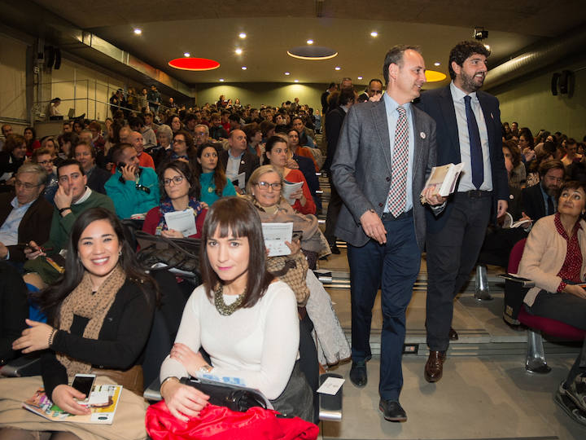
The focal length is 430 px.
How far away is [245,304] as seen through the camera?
4.88 feet

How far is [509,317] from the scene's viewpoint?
121 inches

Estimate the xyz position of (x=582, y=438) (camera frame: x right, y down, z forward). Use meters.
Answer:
(1.59, 1.20, 2.43)

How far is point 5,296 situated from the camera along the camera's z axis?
1.88 meters

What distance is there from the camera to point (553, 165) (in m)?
4.33

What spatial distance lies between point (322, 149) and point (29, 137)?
7235 mm

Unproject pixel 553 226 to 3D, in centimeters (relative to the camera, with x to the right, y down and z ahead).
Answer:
(181, 5, 309)

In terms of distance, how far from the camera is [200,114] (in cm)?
1115

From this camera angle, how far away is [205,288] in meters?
1.59

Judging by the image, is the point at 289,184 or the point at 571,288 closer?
the point at 571,288

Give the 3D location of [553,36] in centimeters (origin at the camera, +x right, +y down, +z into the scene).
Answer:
(658, -466, 1128)

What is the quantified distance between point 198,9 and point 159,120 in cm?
341

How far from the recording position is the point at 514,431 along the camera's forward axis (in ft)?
8.09

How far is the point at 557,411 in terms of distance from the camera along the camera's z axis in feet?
8.75

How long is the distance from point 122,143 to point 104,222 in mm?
2716

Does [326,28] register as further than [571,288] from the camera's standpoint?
Yes

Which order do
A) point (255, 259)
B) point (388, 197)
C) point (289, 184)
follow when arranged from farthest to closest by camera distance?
point (289, 184) → point (388, 197) → point (255, 259)

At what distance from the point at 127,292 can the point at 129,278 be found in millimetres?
83

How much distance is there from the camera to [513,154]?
4.92m

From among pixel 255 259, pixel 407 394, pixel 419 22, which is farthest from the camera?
pixel 419 22

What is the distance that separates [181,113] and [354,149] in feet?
27.9

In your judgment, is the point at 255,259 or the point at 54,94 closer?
the point at 255,259

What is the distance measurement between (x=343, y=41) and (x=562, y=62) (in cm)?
622
